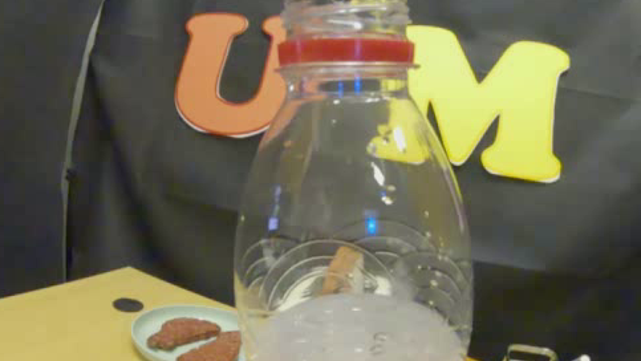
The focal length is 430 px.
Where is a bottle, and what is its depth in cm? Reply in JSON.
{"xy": [352, 267], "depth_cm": 9.3}
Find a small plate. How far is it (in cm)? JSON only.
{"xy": [158, 316], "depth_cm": 61.9}
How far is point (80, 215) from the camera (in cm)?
98.5
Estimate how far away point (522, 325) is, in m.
0.69
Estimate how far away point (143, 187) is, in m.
0.91
